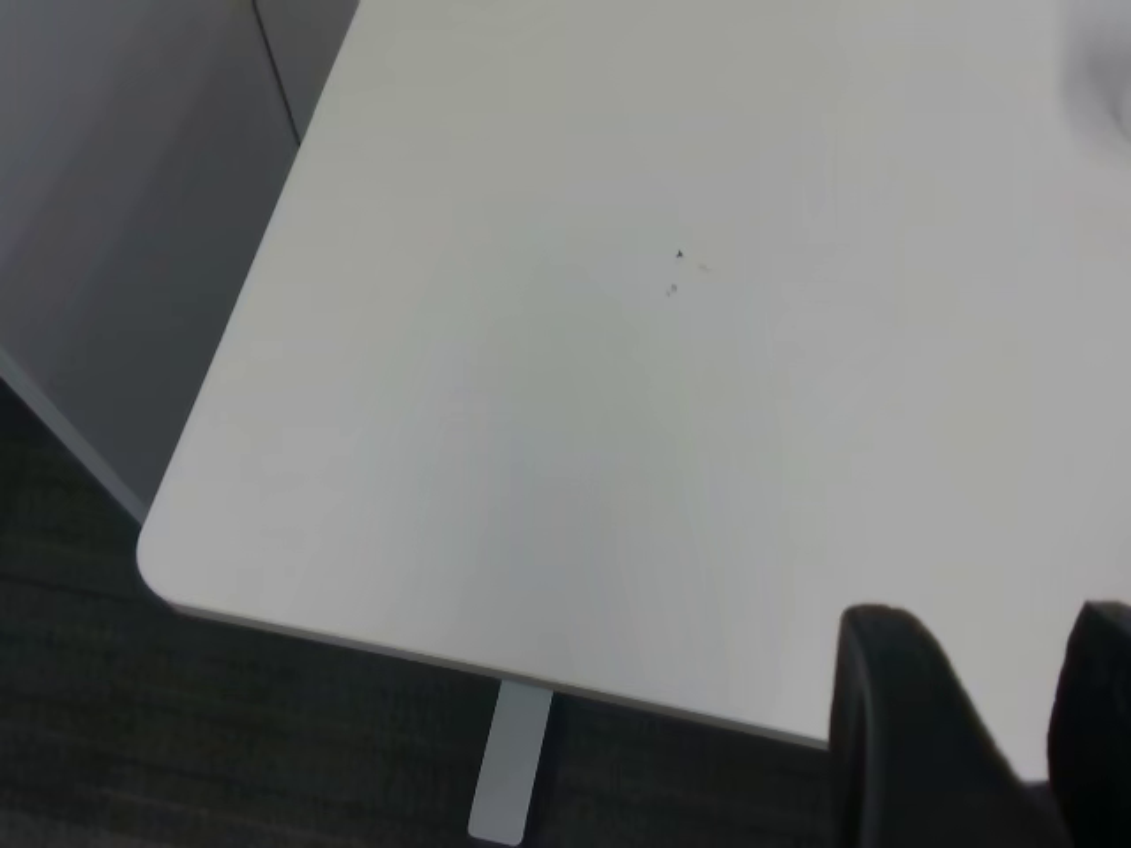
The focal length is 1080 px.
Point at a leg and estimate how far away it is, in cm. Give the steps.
Location: (504, 787)
Edges: (484, 758), (536, 769)
Apparent size = sqrt((536 - 484)^2 + (769 - 758)^2) = 53 px
Physical size: about 6.7 cm
Depth = focal length * physical size / apparent size = 1080 * 6.7 / 53 = 136.5 cm
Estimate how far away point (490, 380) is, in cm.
54.2
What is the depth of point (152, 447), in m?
1.01
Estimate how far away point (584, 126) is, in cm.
61.1
